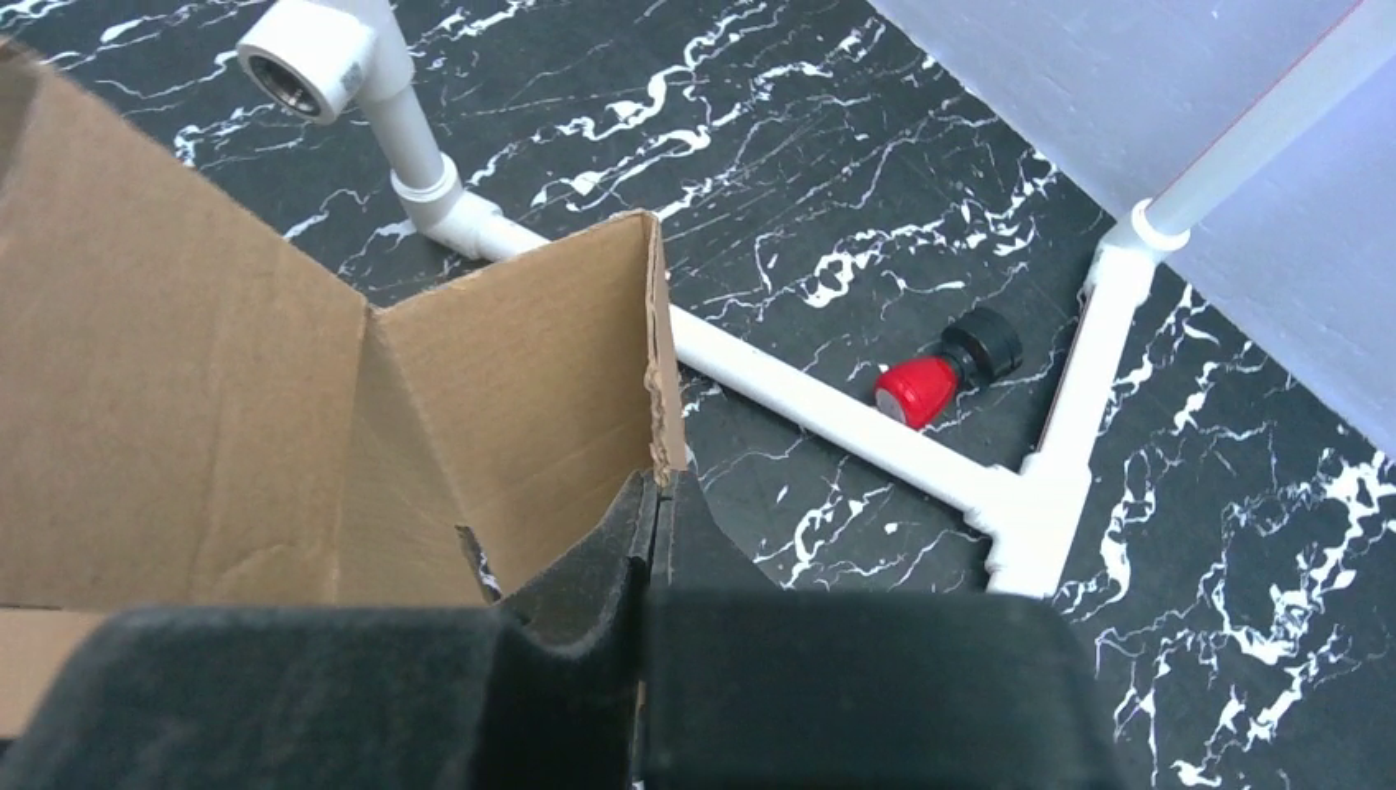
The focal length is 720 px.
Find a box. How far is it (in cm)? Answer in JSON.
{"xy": [386, 432], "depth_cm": 19.6}
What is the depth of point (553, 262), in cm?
19.1
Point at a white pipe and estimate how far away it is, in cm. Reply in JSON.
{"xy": [1354, 45], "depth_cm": 28.3}
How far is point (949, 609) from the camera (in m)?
0.034
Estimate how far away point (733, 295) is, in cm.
41.6
